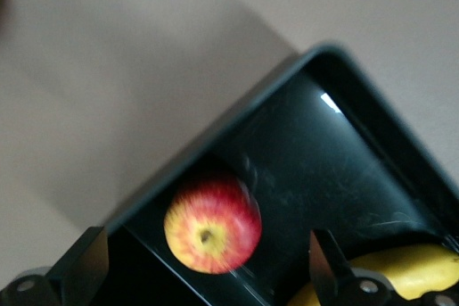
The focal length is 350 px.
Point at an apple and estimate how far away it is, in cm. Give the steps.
Pixel: (212, 220)
Opposite edges: (188, 267), (239, 180)
Apparent size = sqrt((239 - 188)^2 + (267 - 180)^2) = 101 px
Actual size ≈ 7.3 cm
Distance from the camera = focal length * actual size / apparent size = 350 * 7.3 / 101 = 25.3 cm
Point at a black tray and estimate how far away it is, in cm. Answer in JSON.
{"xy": [325, 157], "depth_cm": 29.6}
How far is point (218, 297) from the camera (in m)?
0.335
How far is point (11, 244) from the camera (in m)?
0.330
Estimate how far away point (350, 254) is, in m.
0.318
